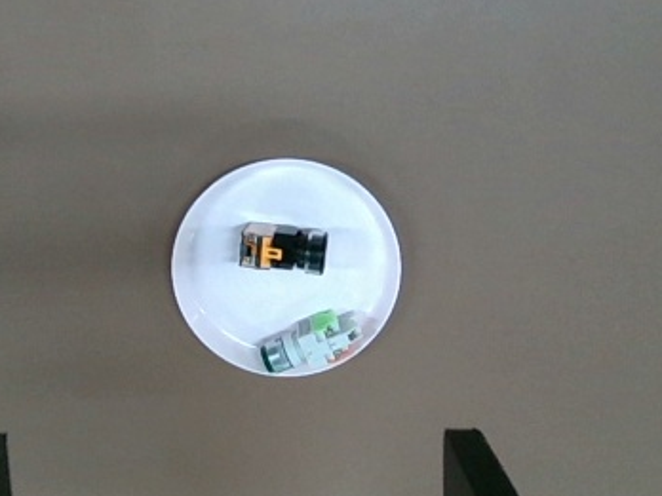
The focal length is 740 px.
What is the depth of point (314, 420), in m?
0.641
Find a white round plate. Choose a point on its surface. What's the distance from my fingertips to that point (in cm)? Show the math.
Where the fingertips would meet: pixel (226, 445), depth ≈ 16.4 cm
White round plate: pixel (234, 306), depth ≈ 61.7 cm
Forward = object depth - fingertip depth = 61.7 - 16.4 = 45.3 cm
Right of the fingertips ≈ -2.2 cm
Down from the fingertips ≈ 4.8 cm
Total distance = √(forward² + right² + down²) = √(45.3² + (-2.2)² + 4.8²) = 45.6 cm
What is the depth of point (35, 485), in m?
0.658
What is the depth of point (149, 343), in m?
0.628
